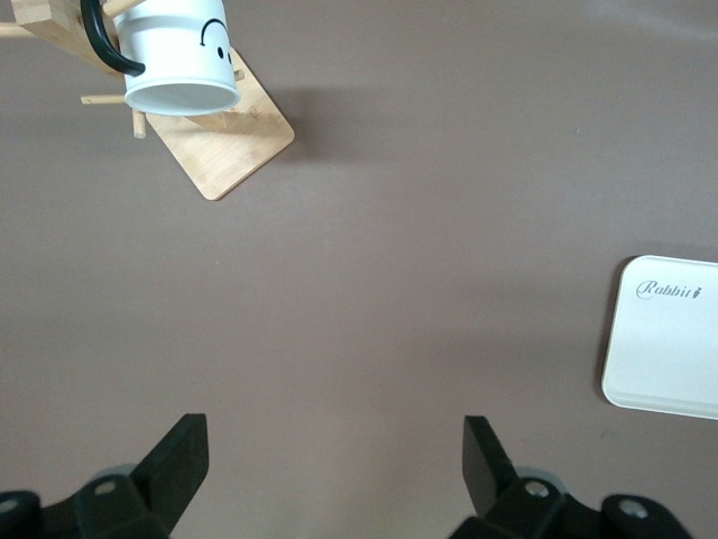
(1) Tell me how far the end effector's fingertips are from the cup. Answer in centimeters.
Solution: 30.9 centimetres.
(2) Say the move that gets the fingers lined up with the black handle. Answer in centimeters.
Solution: 17.5 centimetres to the left, 21.1 centimetres up.
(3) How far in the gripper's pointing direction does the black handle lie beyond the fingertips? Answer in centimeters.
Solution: 16.3 centimetres.
